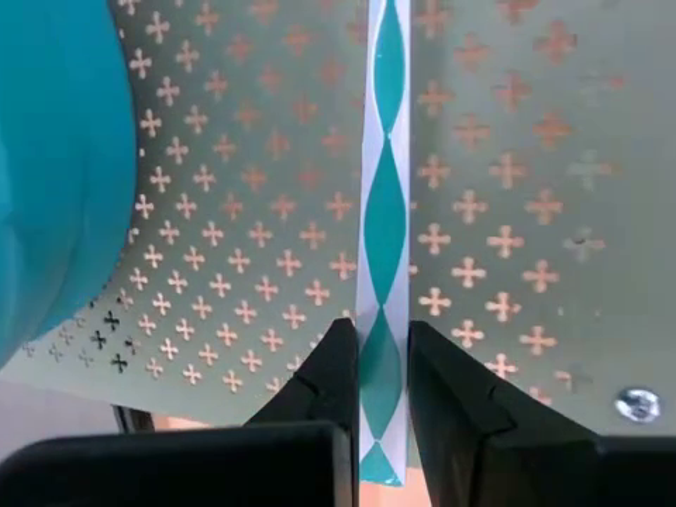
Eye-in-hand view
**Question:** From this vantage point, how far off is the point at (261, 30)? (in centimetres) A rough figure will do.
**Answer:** 11 centimetres

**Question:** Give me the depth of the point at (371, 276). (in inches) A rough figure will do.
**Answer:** 4 inches

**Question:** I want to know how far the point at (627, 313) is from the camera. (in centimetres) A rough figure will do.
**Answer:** 10 centimetres

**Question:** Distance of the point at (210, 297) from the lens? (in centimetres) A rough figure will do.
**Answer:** 14 centimetres

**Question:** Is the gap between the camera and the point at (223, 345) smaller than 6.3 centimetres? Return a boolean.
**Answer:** false

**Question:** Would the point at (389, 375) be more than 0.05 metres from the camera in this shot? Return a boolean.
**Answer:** true

